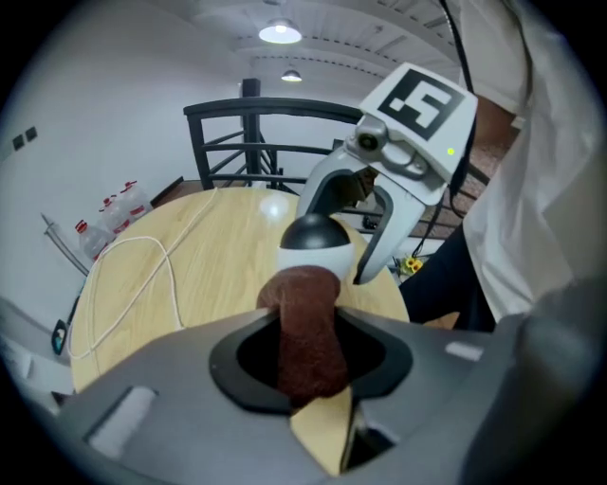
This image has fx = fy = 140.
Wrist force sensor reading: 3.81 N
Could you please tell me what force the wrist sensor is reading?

3.81 N

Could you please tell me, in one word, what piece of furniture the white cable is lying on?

Table

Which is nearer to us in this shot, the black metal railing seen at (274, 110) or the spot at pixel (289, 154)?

the black metal railing seen at (274, 110)

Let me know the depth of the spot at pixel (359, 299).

about 7.4 in

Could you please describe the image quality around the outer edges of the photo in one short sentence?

The edges are dark and distorted by the wide fisheye lens.

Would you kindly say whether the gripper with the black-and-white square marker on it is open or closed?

It is partly open

